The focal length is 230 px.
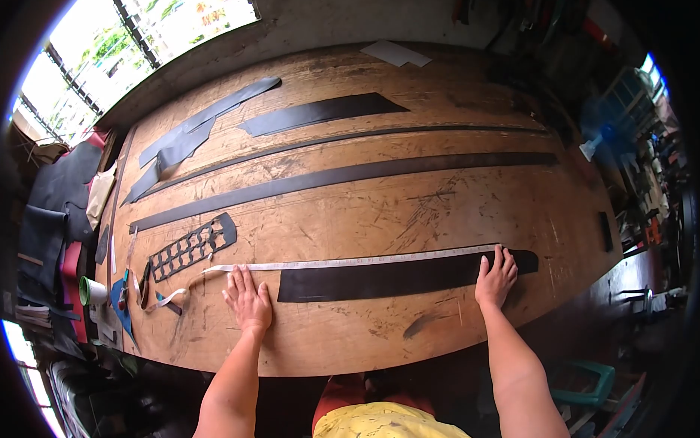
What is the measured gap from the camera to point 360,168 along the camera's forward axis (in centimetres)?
61.2

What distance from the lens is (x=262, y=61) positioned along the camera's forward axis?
0.81 metres

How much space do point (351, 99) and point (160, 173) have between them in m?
0.74

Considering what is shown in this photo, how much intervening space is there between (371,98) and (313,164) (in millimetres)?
316

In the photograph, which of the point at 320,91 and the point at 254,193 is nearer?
the point at 254,193

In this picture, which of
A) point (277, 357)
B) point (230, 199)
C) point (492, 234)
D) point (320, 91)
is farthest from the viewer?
point (320, 91)

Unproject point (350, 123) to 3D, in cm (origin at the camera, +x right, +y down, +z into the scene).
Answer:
(0.4, -29.0, 65.7)

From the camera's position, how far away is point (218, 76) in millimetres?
798

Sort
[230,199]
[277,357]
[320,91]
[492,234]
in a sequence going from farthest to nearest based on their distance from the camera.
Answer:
[320,91] → [230,199] → [492,234] → [277,357]

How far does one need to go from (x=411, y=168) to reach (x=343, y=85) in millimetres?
396

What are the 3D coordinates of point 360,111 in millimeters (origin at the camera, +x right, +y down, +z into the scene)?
(33, -341, 672)

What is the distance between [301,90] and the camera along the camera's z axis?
72.3 cm

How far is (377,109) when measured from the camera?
2.204ft

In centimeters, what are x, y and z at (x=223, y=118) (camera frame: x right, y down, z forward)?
(-46.6, -38.4, 70.6)

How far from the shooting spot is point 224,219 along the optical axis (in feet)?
1.89

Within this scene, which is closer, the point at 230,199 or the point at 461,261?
the point at 461,261

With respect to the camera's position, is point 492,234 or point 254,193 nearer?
point 492,234

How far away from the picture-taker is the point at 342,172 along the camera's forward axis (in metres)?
0.61

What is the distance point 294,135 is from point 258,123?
157 mm

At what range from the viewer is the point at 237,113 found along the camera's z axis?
70.6 cm

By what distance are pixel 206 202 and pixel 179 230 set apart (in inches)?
5.09

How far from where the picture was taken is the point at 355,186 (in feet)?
1.94

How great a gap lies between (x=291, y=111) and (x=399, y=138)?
0.36 metres
